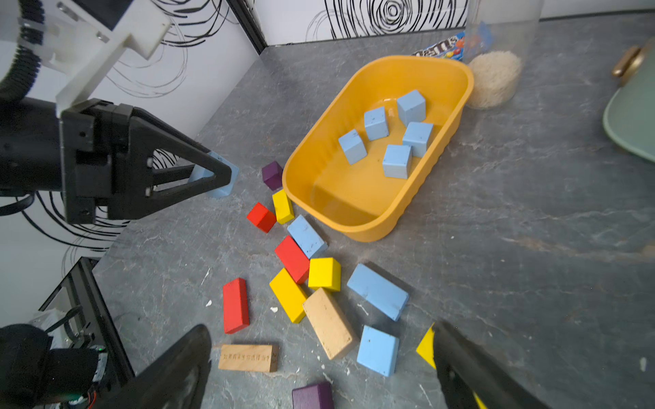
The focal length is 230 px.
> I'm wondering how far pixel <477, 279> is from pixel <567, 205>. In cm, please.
11.1 centimetres
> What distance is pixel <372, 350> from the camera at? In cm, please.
20.8 centimetres
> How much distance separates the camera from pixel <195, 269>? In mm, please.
386 millimetres
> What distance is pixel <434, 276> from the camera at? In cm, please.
24.2 centimetres
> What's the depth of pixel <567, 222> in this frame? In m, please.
0.218 metres
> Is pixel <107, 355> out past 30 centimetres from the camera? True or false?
True
